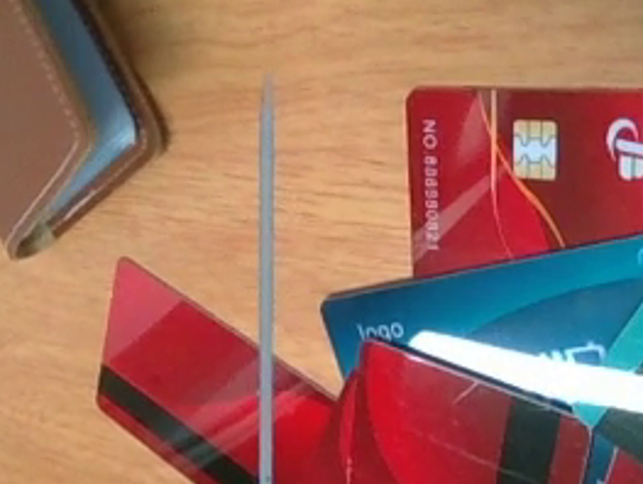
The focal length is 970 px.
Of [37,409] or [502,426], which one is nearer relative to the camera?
[502,426]

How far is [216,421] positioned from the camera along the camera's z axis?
256 millimetres

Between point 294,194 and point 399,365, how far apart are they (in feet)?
0.148

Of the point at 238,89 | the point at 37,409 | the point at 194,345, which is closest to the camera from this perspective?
the point at 238,89

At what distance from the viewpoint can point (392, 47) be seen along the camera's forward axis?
196 mm

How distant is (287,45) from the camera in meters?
0.210

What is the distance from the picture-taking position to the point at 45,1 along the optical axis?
22.6 centimetres

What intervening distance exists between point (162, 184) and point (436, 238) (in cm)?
7.8

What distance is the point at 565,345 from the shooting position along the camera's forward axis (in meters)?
0.188

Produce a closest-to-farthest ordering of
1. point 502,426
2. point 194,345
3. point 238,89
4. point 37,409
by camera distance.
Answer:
point 502,426 → point 238,89 → point 194,345 → point 37,409

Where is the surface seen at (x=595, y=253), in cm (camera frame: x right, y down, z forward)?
(5.0, 0.2, 18.1)

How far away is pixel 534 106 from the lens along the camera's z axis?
18.1 centimetres

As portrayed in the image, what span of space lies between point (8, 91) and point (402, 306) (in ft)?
0.361

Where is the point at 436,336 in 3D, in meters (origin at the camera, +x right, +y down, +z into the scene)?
(0.024, 0.020, 0.205)

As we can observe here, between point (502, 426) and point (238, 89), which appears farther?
point (238, 89)

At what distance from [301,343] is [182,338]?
4.1 cm

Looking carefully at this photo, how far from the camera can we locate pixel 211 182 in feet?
0.767

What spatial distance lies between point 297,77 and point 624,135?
0.235ft

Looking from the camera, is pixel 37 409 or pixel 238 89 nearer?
pixel 238 89

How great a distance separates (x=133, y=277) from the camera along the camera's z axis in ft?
0.851

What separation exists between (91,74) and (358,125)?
66mm

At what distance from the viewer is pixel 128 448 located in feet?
0.923

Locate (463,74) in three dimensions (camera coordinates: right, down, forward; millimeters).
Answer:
(27, -32, 188)
